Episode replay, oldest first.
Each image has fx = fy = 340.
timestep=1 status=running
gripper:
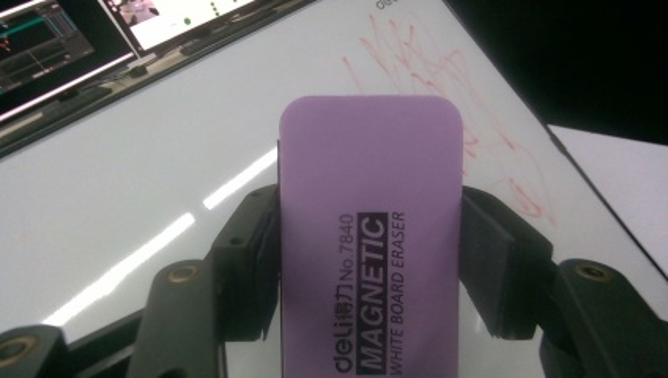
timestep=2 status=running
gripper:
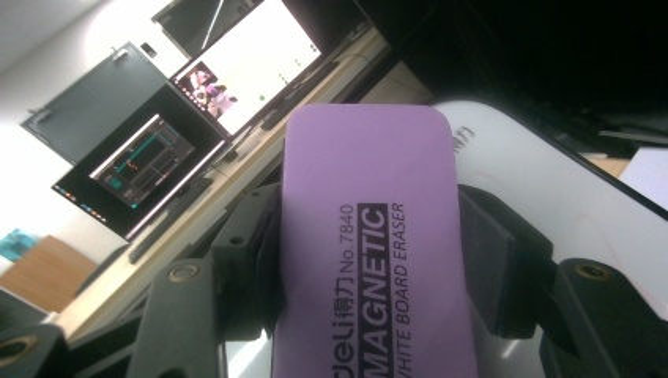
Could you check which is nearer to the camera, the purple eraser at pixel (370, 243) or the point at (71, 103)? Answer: The purple eraser at pixel (370, 243).
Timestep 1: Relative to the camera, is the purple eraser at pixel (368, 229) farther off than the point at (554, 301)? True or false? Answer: True.
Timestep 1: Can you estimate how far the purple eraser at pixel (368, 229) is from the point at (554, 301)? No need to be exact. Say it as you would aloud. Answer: Four centimetres.
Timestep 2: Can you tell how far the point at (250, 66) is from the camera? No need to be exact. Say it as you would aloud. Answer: One hundred forty-eight centimetres.
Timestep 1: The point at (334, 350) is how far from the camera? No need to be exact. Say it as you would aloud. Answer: Eight centimetres.
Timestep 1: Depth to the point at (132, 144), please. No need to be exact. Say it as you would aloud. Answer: Fifteen centimetres.
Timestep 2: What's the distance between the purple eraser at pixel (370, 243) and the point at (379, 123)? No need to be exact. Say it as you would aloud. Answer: Three centimetres.
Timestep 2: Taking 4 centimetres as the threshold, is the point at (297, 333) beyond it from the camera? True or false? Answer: True.
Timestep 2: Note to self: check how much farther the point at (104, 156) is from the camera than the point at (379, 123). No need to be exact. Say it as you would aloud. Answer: One hundred twenty-eight centimetres.
